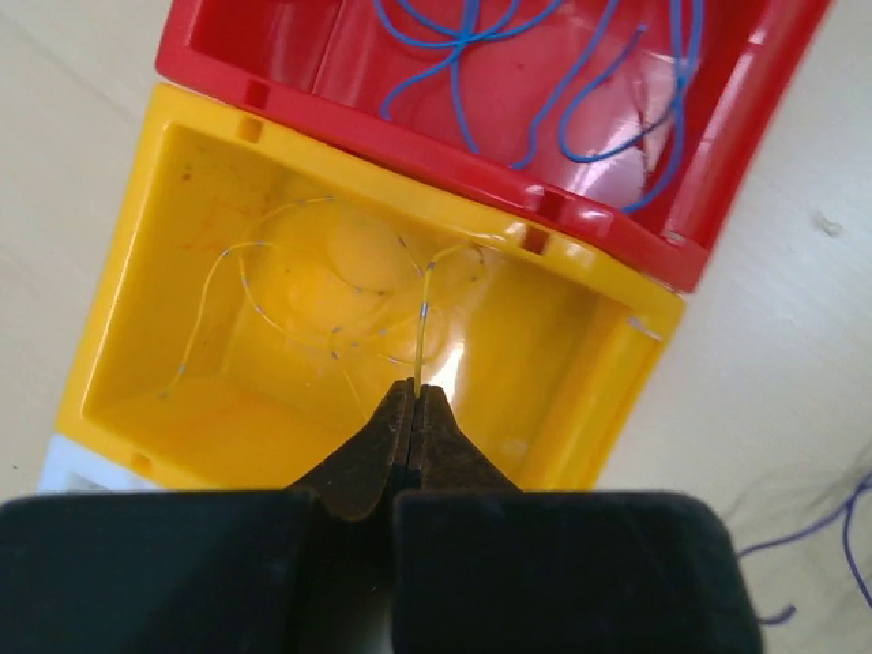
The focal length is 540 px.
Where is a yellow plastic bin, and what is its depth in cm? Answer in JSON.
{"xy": [252, 327], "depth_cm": 23.8}
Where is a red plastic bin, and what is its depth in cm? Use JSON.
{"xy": [309, 64], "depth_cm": 21.0}
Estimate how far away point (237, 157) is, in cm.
19.0
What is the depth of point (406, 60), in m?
0.212
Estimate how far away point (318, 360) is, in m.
0.236
